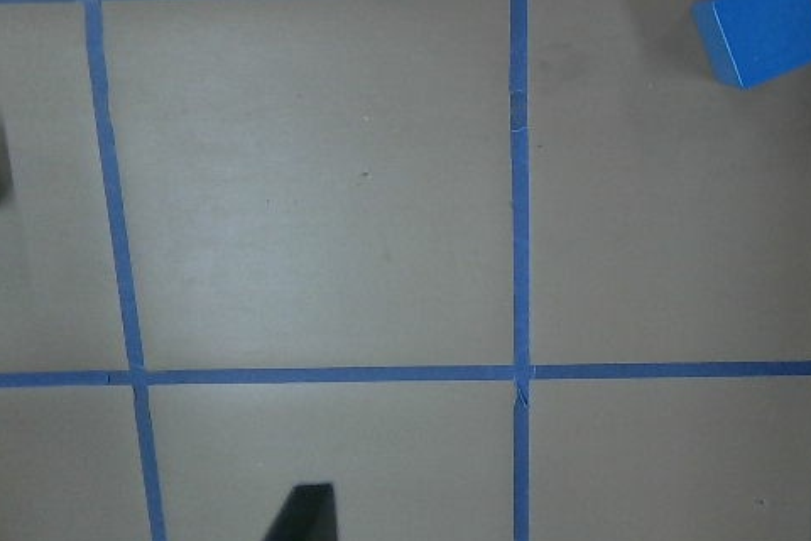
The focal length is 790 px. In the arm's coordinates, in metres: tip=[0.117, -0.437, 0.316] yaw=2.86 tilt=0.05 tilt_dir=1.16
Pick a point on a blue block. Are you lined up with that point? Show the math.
Blue block: pixel (762, 31)
Going straight down, the gripper lands at: (536, 223)
Error right in the picture ≈ 0.116 m
Error up in the picture ≈ 0.109 m
Picture right, in the arm's axes = (cos(yaw), sin(yaw)) = (cos(2.86), sin(2.86)) = (-0.961, 0.278)
Picture up, in the arm's axes = (-sin(yaw), cos(yaw)) = (-0.278, -0.961)
Move = error right · picture right + error up · picture up = 0.116 · (-0.961, 0.278) + 0.109 · (-0.278, -0.961) = (-0.142, -0.073) m
New position = tip + move = (0.117, -0.437) + (-0.142, -0.073) = (-0.025, -0.510) m
Length of the move = √((-0.142)² + (-0.073)²) = 0.160 m
Lined up (within 0.02 m)? 0.160 ≥ 0.02, so no
